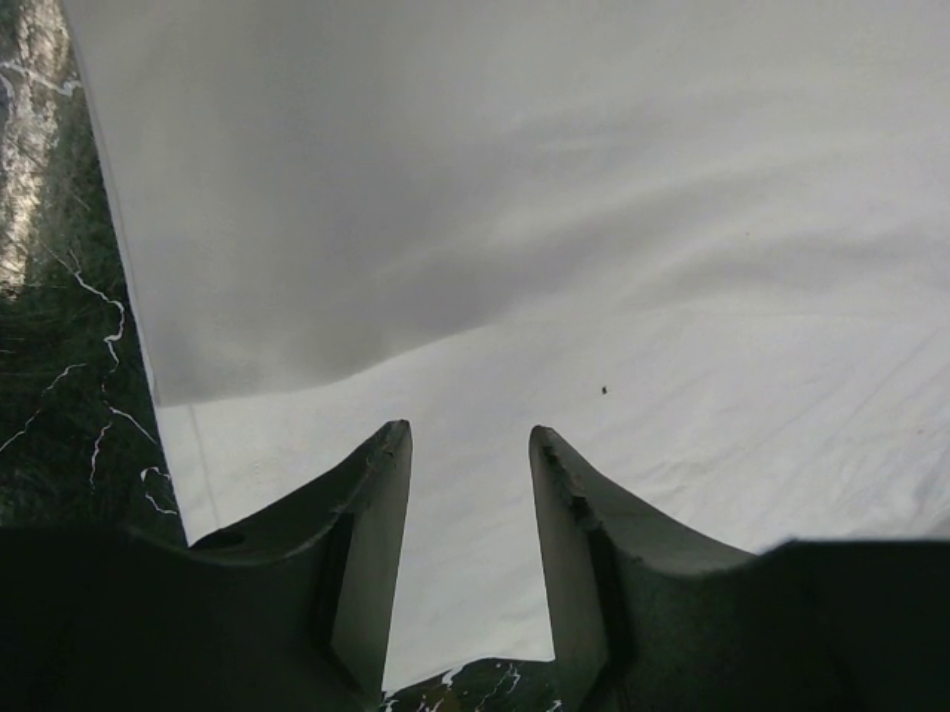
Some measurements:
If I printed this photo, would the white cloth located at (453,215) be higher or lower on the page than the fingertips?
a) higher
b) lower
a) higher
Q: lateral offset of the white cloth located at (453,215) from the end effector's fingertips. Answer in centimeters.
Left 0.5 centimeters
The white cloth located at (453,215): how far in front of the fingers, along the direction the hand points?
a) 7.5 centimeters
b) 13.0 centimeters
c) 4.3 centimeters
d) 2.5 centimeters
c) 4.3 centimeters
